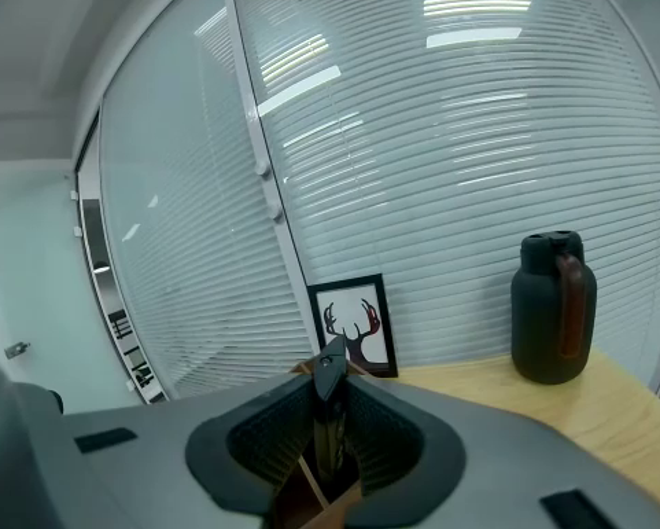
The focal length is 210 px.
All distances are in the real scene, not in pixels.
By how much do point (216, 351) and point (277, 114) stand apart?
722mm

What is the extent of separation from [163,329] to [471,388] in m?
1.065

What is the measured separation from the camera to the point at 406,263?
1.253ft

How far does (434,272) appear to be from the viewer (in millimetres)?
367

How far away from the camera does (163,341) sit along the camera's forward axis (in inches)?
29.93

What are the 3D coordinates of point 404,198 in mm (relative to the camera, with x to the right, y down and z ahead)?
(137, -123, 364)

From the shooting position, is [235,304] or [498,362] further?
[235,304]

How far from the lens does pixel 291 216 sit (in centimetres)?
43.3

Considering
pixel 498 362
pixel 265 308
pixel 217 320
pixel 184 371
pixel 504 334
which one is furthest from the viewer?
pixel 184 371

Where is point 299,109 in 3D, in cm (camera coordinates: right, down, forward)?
(-6.6, -33.9, 39.4)

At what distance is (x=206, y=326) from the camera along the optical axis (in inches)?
24.20

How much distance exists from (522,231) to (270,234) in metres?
0.517

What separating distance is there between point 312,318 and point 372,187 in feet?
0.959

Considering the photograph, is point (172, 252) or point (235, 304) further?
point (172, 252)

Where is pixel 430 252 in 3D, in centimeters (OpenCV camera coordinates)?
(18.7, -2.4, 36.4)

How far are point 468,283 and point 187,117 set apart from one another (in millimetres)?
879

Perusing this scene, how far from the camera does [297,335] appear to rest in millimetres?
493

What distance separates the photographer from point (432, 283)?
370mm

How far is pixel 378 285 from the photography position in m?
0.362

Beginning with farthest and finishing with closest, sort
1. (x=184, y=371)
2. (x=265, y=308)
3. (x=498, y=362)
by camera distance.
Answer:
(x=184, y=371)
(x=265, y=308)
(x=498, y=362)

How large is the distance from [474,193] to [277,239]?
41.1cm

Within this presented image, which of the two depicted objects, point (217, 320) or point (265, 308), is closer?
point (265, 308)

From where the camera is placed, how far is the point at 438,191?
1.119ft
